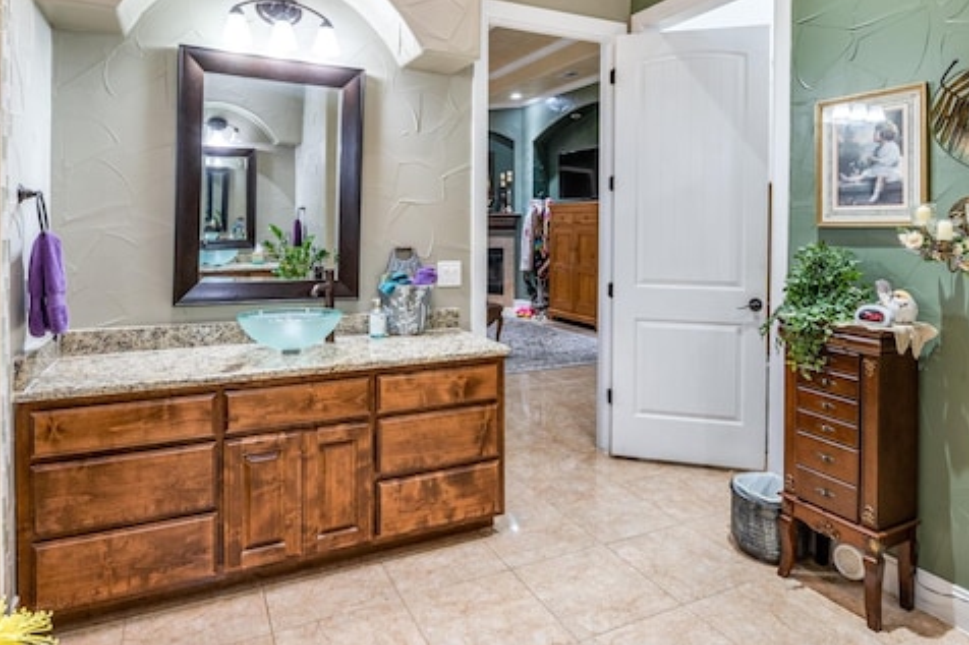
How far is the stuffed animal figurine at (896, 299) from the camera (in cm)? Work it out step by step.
Edge pixels: (881, 278), (912, 323)
True size ≈ 19.1 cm
Size in the image = √((912 - 881)² + (323 - 278)²) = 55 px
Focal length ≈ 610 px
Depth = focal length × true size / size in the image = 610 × 19.1 / 55 = 211.8 cm
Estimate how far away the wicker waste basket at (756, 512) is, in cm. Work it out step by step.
Edge pixels: (756, 471), (756, 560)
True size ≈ 36.5 cm
Size in the image = 560 - 471 = 89 px
Depth = focal length × true size / size in the image = 610 × 36.5 / 89 = 250.2 cm
